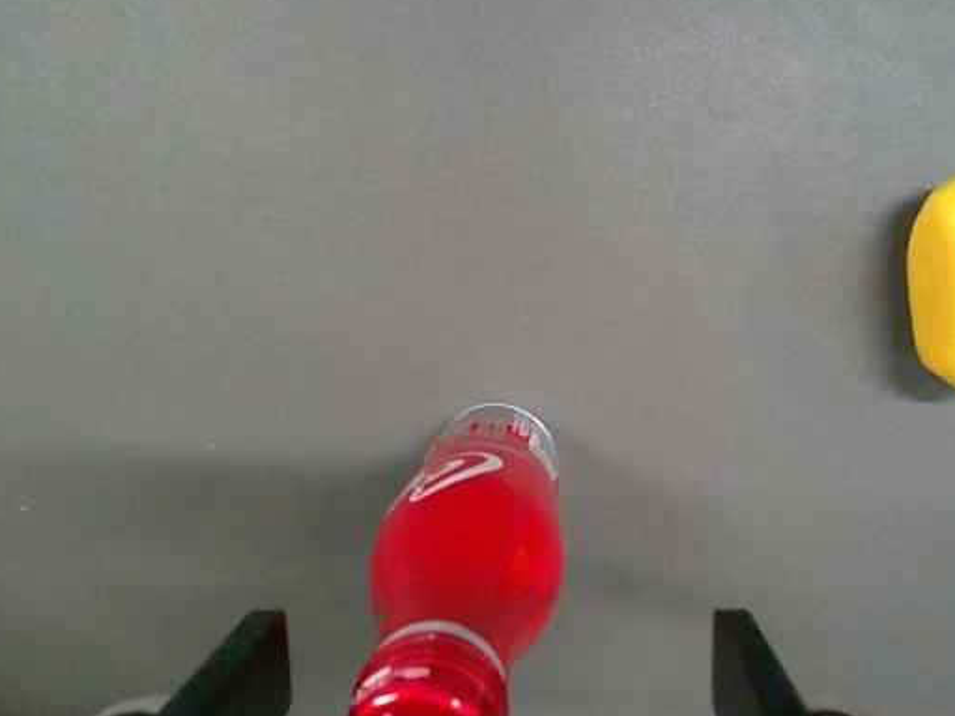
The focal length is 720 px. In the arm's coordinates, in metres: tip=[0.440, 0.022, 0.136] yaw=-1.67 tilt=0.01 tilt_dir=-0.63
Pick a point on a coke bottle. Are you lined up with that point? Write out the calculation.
Coke bottle: at (468, 544)
Going straight down, the gripper lands at: (492, 623)
Error right in the picture ≈ -0.005 m
Error up in the picture ≈ 0.014 m
Picture right, in the arm's axes = (cos(yaw), sin(yaw)) = (cos(-1.67), sin(-1.67)) = (-0.099, -0.995)
Picture up, in the arm's axes = (-sin(yaw), cos(yaw)) = (0.995, -0.099)
Move = error right × picture right + error up × picture up = -0.005 × (-0.099, -0.995) + 0.014 × (0.995, -0.099) = (0.014, 0.004) m
New position = tip + move = (0.440, 0.022) + (0.014, 0.004) = (0.454, 0.026) m
Distance to move = √(0.014² + 0.004²) = 0.015 m
Lined up (within 0.02 m)? 0.015 < 0.02, so yes
